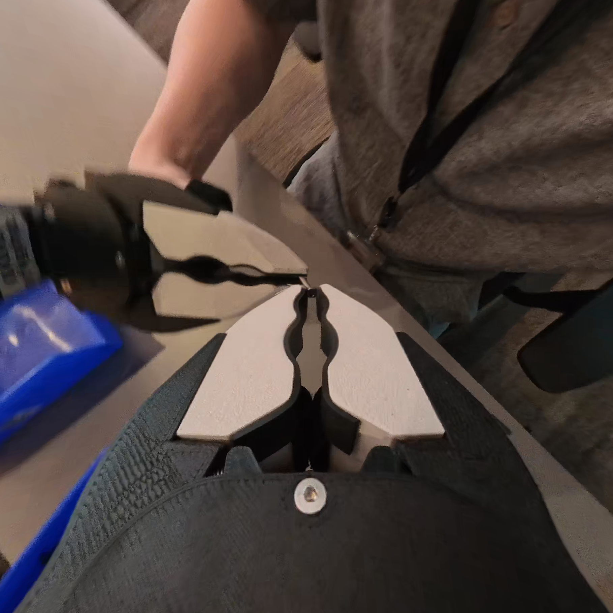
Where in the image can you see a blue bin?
[42, 353]

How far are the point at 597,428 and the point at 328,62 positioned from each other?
143.3 centimetres

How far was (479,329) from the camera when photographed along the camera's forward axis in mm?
1020

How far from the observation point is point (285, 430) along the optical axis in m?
0.071

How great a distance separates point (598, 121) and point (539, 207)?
6.2 cm

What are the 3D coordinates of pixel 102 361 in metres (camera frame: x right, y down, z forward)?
(-0.260, 0.071, 0.354)

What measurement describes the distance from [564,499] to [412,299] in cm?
30.6

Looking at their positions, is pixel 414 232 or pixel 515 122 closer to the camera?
pixel 515 122

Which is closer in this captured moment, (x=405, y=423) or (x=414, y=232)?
(x=405, y=423)

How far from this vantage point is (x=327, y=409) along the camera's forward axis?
7.1 centimetres

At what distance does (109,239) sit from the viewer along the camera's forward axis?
15.2 cm

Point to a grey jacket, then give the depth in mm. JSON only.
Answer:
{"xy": [497, 161], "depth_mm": 203}

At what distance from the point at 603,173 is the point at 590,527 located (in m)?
0.390

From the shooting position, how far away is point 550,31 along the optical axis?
0.477ft

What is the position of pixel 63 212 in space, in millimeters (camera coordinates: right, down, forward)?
(-131, -51, 151)

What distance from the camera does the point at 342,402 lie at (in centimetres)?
7.0

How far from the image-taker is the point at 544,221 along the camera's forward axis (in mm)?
220

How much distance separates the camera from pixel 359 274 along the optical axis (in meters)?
0.344

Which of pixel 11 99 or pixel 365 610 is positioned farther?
pixel 11 99
